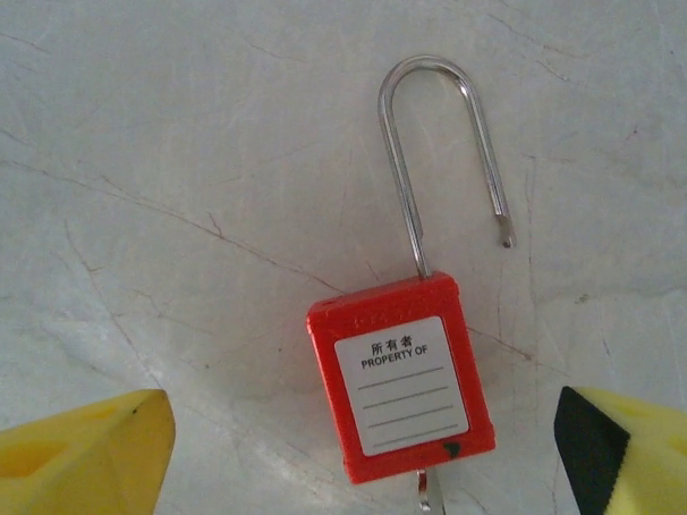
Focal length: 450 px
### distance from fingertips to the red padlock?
0.021 meters

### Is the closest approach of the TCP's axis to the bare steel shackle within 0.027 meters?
No

